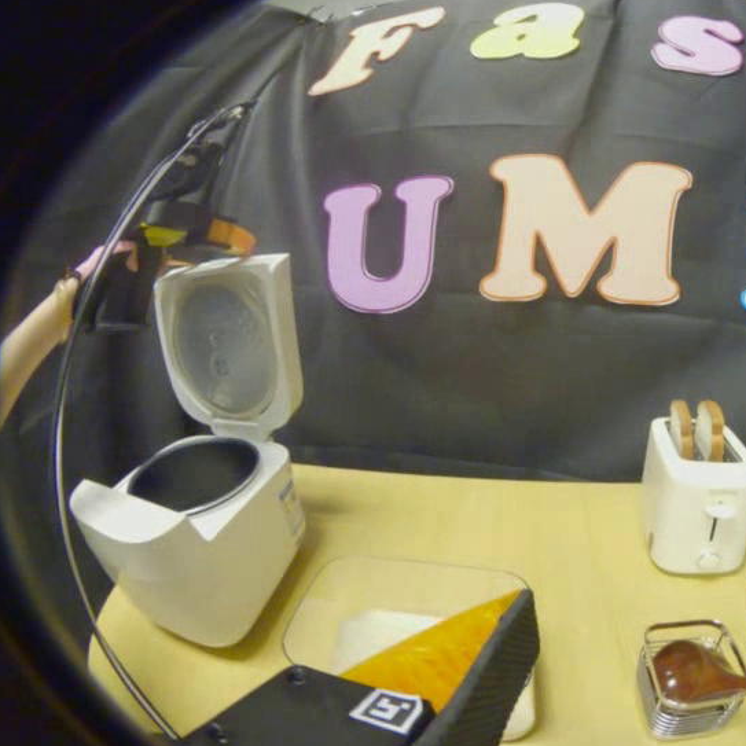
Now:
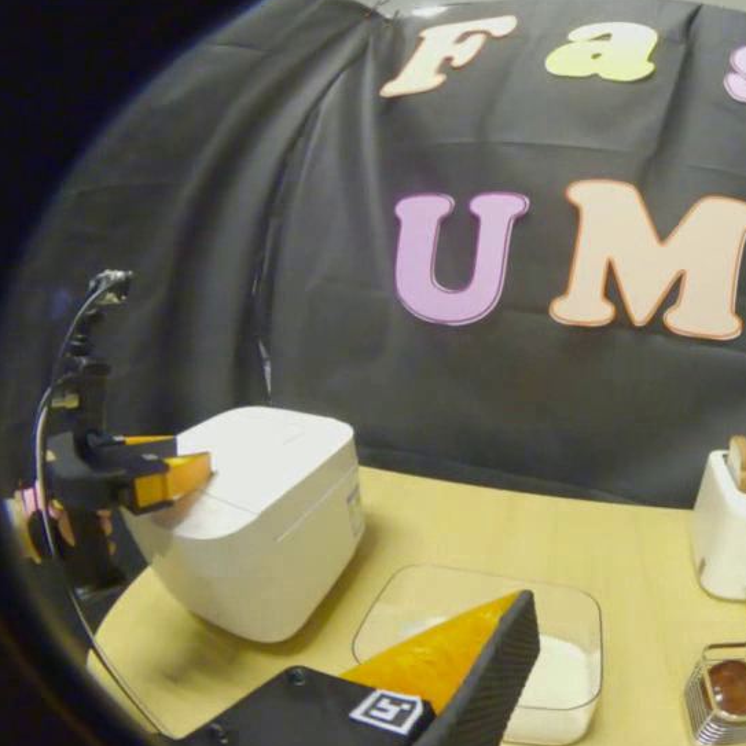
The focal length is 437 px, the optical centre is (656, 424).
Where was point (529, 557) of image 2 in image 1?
[474, 543]
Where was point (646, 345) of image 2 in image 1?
[581, 316]
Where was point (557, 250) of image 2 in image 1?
[484, 228]
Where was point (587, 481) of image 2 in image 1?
[533, 462]
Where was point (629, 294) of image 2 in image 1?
[560, 265]
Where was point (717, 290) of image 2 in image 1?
[651, 255]
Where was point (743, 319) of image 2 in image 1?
[681, 283]
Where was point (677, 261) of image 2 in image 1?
[608, 229]
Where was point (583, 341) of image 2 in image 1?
[516, 317]
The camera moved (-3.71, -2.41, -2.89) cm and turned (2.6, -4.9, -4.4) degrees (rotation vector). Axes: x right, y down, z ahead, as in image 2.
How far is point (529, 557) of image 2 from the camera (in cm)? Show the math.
In image 1: (474, 543)
Lens distortion: too large to triangulate
Estimated depth ≈ 57.9 cm
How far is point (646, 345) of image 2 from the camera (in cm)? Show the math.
In image 1: (581, 316)
Lens distortion: too large to triangulate
Estimated depth ≈ 79.5 cm
